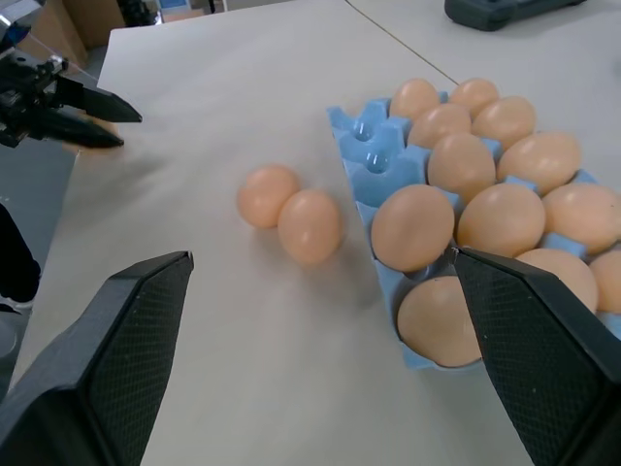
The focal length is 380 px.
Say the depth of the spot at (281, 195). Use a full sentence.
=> The spot at (281, 195) lies at roughly 0.236 m from the camera.
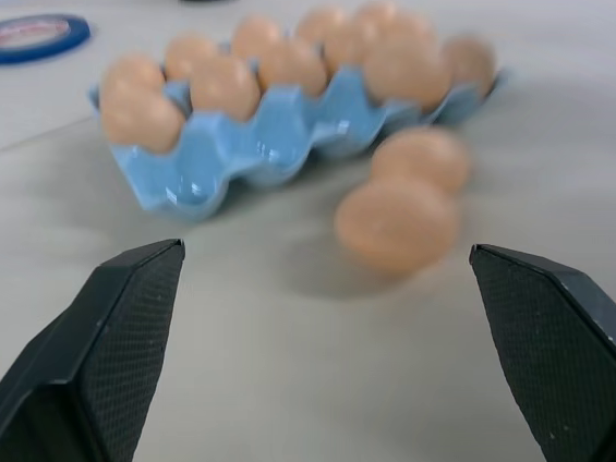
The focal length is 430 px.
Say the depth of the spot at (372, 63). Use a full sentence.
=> The spot at (372, 63) lies at roughly 0.244 m from the camera.
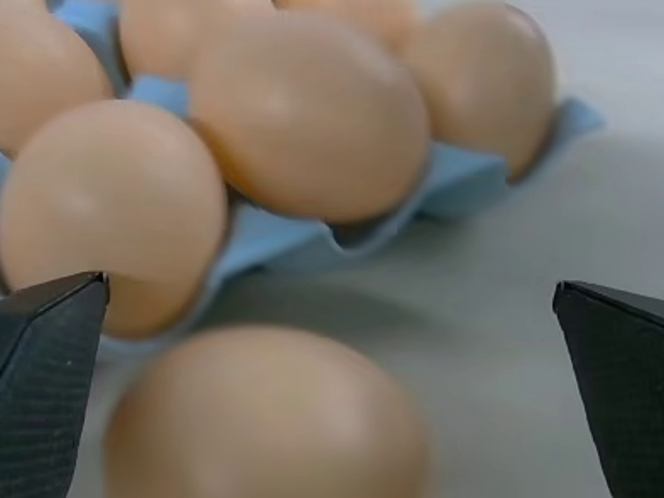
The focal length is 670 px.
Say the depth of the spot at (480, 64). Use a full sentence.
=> The spot at (480, 64) lies at roughly 0.152 m from the camera.
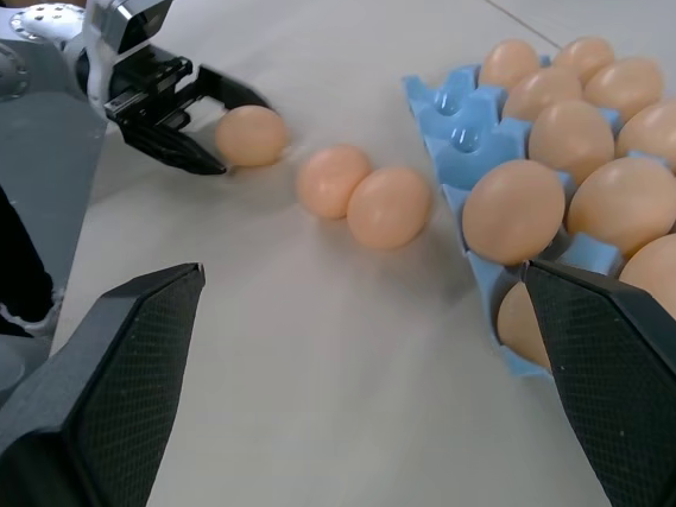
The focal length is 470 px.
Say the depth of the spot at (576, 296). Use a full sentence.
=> The spot at (576, 296) lies at roughly 0.082 m from the camera.
